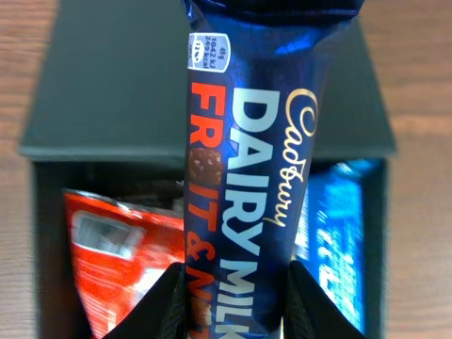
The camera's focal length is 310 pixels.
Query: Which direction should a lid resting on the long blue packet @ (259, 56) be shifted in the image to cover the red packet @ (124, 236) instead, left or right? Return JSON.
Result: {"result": "left"}
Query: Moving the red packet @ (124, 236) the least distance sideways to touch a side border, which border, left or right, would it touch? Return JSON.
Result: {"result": "left"}
